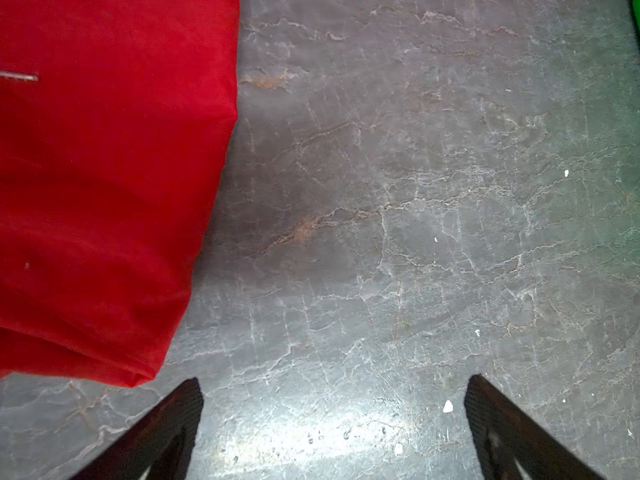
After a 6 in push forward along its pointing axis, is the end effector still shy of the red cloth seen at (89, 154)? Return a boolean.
false
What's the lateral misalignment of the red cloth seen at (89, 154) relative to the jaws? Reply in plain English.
The lateral move that lines the hand up with the red cloth seen at (89, 154) is 12.4 cm left.
